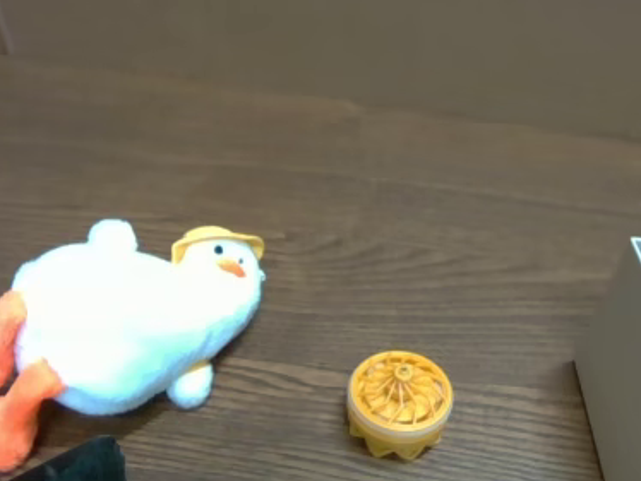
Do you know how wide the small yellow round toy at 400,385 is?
5.0 cm
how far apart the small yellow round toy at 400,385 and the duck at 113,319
13.3 cm
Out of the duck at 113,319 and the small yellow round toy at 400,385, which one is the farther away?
the small yellow round toy
